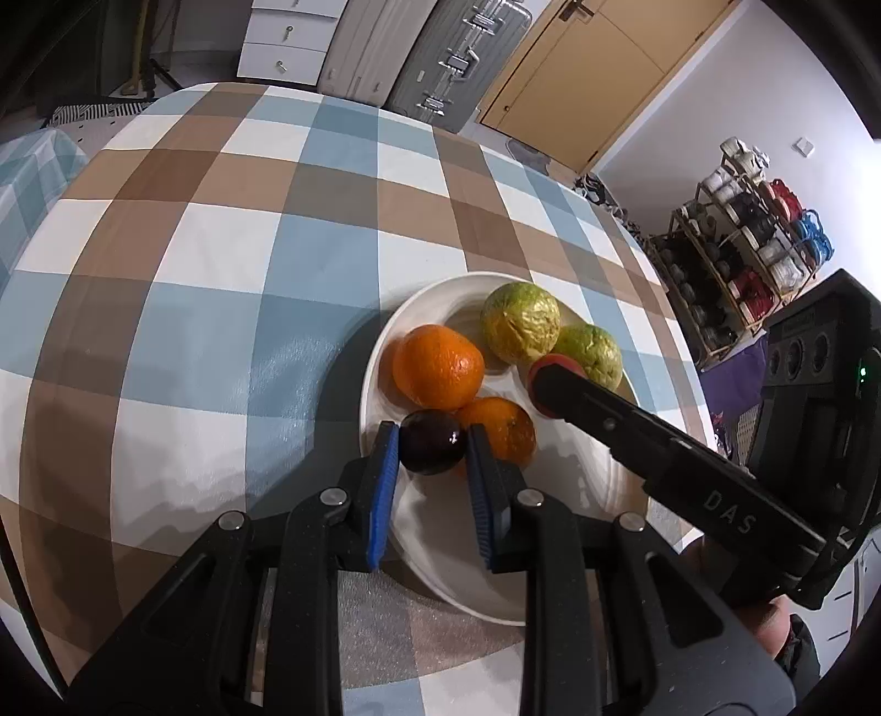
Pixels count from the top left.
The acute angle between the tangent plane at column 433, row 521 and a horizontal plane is 10°.
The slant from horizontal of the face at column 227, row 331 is 0°.
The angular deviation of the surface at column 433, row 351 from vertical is 68°.
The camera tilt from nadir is 38°.
